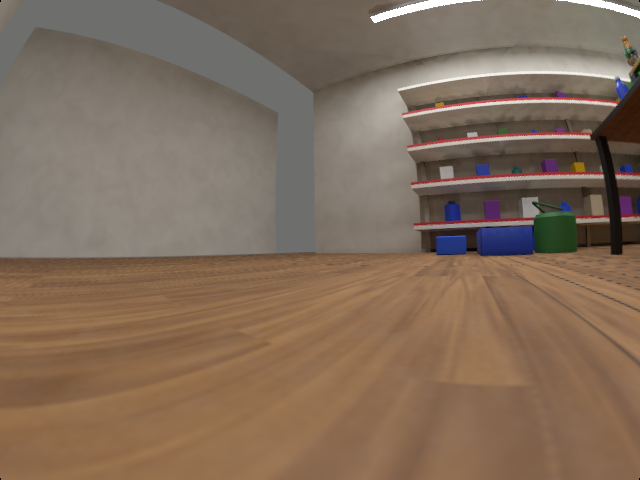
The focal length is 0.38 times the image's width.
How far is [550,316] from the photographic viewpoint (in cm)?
20.5

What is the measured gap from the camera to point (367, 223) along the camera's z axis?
3.568m

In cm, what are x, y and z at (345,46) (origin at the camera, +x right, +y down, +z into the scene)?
(39.5, -299.9, 286.8)

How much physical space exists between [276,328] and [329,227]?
3682 mm

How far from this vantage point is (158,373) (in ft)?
0.471

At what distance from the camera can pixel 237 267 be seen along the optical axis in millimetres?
1230

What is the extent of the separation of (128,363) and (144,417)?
8.6 cm

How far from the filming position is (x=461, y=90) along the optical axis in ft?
7.825

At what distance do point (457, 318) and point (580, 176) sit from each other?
2.972 metres

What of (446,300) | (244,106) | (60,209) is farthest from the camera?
(244,106)

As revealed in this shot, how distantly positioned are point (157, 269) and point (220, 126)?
11.854 feet

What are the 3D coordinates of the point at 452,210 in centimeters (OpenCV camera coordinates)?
(155.8, -34.7, 251.9)

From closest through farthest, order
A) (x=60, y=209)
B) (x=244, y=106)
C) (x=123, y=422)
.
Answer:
(x=123, y=422), (x=60, y=209), (x=244, y=106)

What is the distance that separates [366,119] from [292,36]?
5.929 feet

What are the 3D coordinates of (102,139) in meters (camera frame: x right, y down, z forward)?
(-2.884, -1.332, 2.054)

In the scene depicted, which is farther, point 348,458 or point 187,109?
point 187,109

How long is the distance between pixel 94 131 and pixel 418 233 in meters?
4.688

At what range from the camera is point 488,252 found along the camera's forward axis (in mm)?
1556

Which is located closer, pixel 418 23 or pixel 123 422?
pixel 123 422

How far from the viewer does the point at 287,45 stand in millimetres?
2822

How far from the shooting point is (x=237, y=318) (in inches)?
12.69

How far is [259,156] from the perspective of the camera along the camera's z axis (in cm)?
452.5
